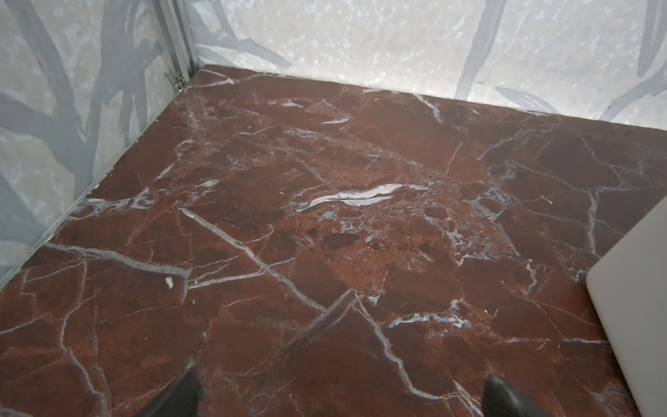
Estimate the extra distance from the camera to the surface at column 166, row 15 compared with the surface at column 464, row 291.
0.171 m.
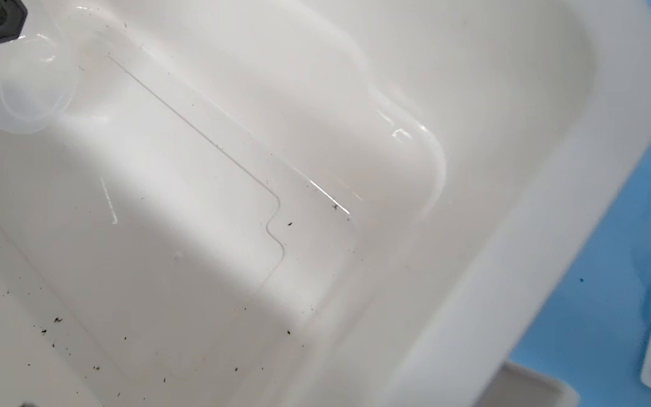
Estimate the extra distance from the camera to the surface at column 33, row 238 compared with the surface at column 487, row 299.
0.153 m.
